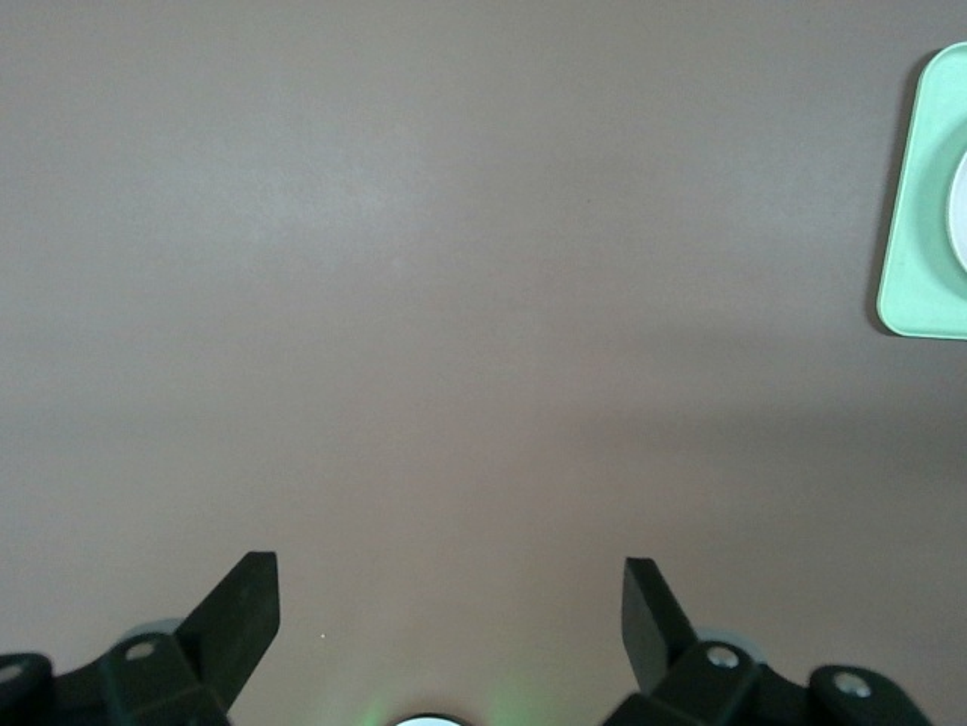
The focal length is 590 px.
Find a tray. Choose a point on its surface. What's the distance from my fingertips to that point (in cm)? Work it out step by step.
Where the fingertips would meet: pixel (451, 591), depth ≈ 16.4 cm
Tray: pixel (922, 303), depth ≈ 57.1 cm
Ahead = object depth − fingertip depth = 57.1 − 16.4 = 40.7 cm
Right of the fingertips ≈ 43.8 cm
Down from the fingertips ≈ -12.7 cm
Straight-line distance = √(ahead² + right² + down²) = √(40.7² + 43.8² + (-12.7)²) = 61.1 cm
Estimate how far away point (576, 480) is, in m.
0.62
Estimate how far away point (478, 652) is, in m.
0.66
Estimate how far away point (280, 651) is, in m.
0.67
